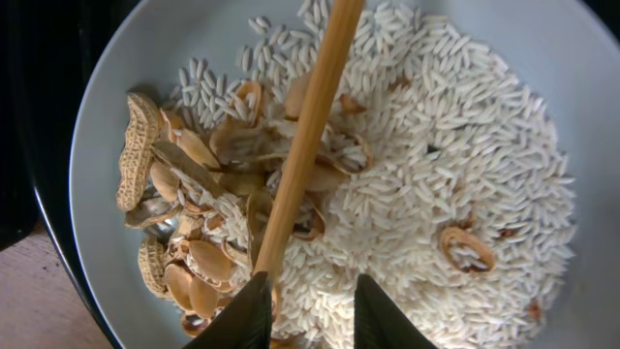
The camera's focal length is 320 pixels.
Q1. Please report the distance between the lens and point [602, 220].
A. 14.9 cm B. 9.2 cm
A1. B

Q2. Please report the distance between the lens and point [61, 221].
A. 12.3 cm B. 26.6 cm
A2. A

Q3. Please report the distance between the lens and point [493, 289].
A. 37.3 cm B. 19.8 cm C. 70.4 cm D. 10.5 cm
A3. D

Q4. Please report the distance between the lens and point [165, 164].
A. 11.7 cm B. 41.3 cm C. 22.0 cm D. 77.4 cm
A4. A

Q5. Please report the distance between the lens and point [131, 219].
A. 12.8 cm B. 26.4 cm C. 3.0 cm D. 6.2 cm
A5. A

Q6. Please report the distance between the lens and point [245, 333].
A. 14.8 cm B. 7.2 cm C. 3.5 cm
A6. B

